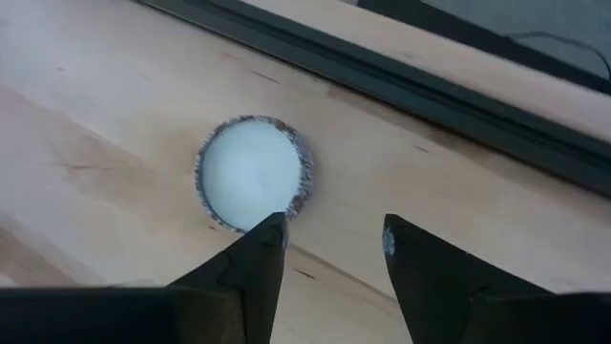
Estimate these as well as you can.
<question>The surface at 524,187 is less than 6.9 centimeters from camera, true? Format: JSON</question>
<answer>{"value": false}</answer>
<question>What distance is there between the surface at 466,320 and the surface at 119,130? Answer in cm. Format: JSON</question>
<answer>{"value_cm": 22.9}</answer>
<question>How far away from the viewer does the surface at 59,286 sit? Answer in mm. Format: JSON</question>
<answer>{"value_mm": 227}</answer>
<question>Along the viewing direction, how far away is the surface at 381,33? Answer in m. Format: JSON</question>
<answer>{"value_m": 0.166}</answer>
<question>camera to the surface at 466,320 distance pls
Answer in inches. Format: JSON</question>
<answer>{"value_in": 2.4}</answer>
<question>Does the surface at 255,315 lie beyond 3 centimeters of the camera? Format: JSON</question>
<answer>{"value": true}</answer>
